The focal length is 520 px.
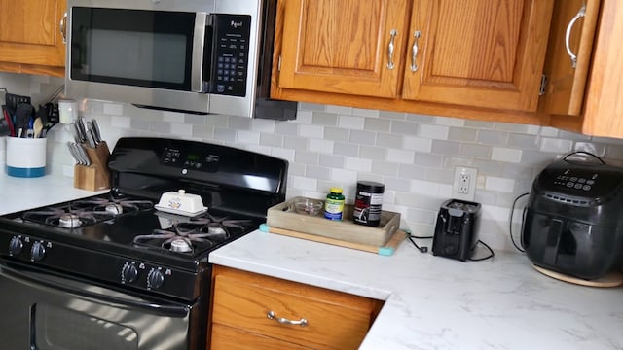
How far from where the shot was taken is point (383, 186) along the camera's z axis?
1795 millimetres

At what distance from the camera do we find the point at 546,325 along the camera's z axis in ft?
4.17

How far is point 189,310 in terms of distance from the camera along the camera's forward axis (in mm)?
1502

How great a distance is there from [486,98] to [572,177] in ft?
1.14

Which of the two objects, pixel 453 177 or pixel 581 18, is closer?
pixel 581 18

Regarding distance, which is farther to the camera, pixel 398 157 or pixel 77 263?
pixel 398 157

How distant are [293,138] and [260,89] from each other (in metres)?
0.36

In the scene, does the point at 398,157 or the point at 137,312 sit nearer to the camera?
the point at 137,312

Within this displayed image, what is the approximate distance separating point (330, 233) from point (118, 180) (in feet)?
3.41

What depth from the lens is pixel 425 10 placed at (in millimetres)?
1523

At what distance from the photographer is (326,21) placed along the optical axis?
164cm

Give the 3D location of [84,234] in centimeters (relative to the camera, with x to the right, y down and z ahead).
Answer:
(-71, 19, 164)

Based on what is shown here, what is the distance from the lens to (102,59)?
73.5 inches

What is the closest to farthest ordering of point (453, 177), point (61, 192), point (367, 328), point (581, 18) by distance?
point (581, 18) → point (367, 328) → point (453, 177) → point (61, 192)

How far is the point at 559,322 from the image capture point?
4.24 feet

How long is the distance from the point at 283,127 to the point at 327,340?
0.89 m

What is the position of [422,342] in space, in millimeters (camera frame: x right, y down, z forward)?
(239, 361, 1125)

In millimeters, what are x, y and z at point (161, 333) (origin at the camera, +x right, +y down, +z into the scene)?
(-438, 464, 1526)

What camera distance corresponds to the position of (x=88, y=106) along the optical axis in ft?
7.78

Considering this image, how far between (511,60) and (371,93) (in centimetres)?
41

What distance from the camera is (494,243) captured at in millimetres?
1829

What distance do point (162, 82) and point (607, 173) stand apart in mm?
1421

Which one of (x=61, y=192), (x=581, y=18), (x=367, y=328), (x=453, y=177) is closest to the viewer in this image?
(x=581, y=18)
